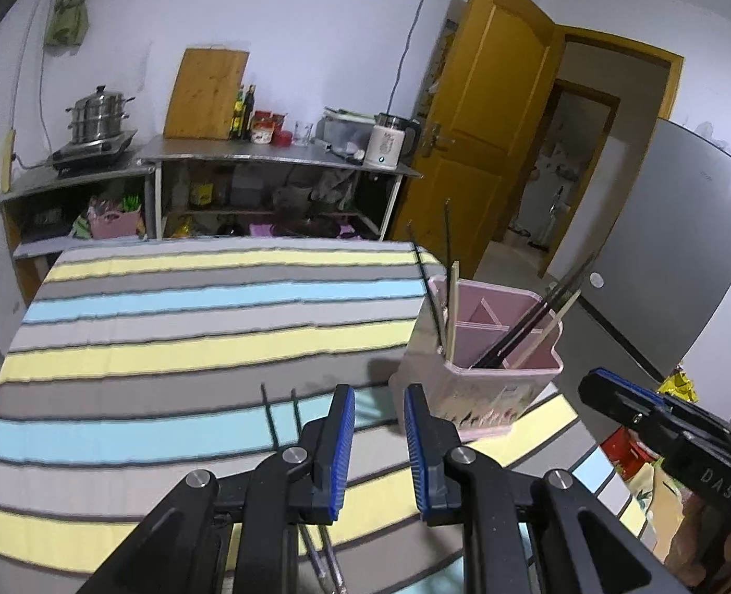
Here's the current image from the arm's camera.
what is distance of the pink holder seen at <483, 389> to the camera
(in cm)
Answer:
26.7 cm
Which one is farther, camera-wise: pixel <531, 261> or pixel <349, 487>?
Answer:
pixel <531, 261>
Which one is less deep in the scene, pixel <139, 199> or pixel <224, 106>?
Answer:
pixel <139, 199>
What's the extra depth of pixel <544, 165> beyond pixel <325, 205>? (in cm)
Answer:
152.0 cm
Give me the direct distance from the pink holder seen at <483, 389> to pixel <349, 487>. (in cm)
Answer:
14.9 cm
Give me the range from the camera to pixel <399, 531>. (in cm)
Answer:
21.9 cm
